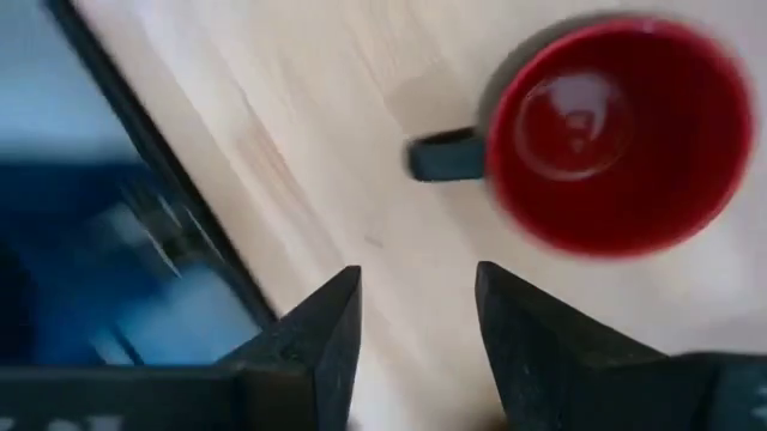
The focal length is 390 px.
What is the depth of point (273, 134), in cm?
29.7
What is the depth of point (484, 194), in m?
0.262
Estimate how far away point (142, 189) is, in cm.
32.9
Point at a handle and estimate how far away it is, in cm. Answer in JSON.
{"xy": [446, 156], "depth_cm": 24.5}
